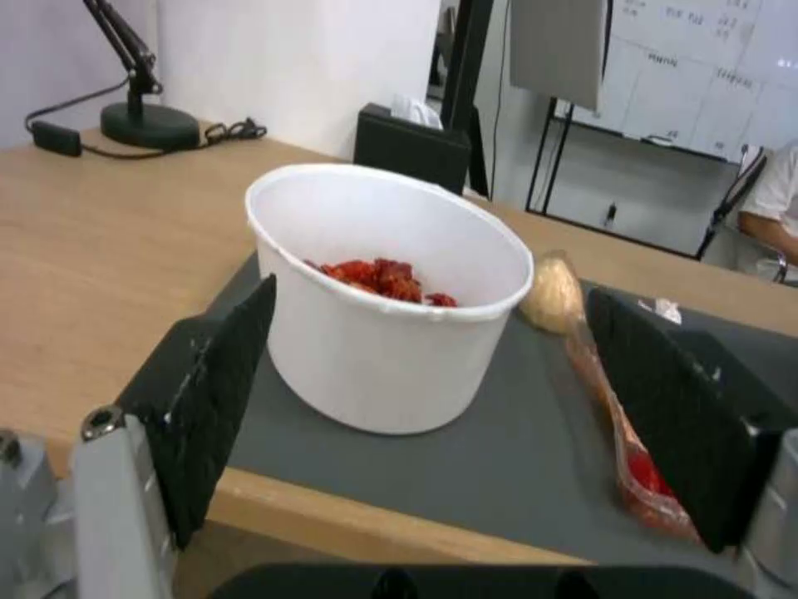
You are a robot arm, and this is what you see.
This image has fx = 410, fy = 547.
Quick one: is the bowl @ (383, 364) under 100 mm wide?
no
Could you estimate how far the white tissue @ (408, 109) is from the camera, in millimetres? No need to be exact.
716 mm
Where along the depth axis is the bowl @ (383, 364), counting from the camera, in millimetres? No need to be exact.
255 mm
